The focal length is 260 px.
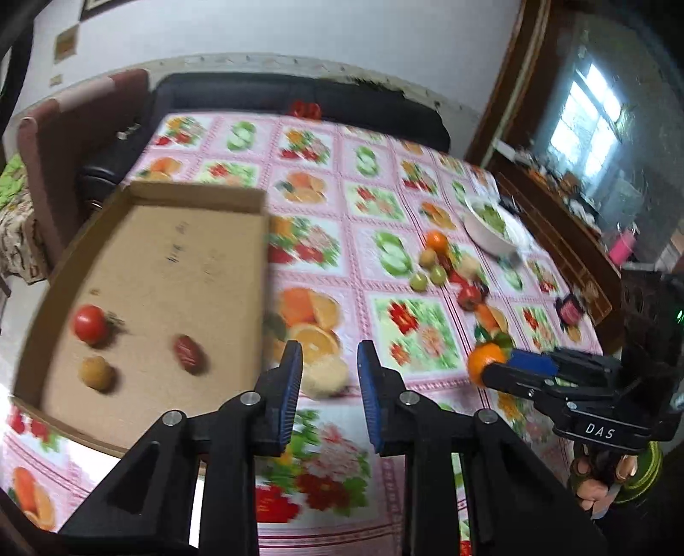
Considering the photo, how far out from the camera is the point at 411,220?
1.355 feet

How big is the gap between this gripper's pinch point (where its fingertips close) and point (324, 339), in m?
0.107

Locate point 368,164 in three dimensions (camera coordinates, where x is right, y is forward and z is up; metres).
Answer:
(0.079, 0.483, 0.230)

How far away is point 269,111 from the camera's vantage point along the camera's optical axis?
1.197 m

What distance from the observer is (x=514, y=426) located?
0.655ft

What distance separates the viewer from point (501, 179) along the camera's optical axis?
117.9 cm

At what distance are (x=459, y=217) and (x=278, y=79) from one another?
4.332 ft

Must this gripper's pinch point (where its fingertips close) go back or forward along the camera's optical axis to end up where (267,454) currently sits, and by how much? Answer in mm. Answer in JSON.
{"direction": "back", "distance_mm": 65}

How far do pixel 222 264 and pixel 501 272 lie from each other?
435mm

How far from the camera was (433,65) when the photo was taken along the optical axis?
4.004ft

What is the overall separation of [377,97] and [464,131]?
30.42 inches

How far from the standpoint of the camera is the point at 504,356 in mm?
151

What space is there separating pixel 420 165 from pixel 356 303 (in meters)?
0.427

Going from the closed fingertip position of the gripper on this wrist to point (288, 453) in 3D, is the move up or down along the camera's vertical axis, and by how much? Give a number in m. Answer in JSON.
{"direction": "down", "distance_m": 0.091}

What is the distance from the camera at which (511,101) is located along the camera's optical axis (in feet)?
3.610

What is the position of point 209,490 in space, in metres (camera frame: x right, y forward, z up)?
(-0.027, 0.042, -0.048)

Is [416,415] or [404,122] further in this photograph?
[404,122]

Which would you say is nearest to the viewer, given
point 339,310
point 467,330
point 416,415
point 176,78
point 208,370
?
point 416,415

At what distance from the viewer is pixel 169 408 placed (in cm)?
15.3

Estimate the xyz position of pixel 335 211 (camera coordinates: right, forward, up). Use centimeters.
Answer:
(1.0, 37.6, 10.1)

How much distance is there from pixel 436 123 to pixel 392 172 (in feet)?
4.212

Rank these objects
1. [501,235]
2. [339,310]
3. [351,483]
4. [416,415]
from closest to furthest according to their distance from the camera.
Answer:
[416,415] < [351,483] < [339,310] < [501,235]

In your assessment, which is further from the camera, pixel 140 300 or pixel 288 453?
pixel 140 300

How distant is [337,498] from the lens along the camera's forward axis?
0.463ft

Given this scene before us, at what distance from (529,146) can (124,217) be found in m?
1.878

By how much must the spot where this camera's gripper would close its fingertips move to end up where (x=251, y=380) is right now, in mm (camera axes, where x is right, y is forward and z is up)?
(-60, 57, -42)

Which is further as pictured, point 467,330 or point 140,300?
point 467,330
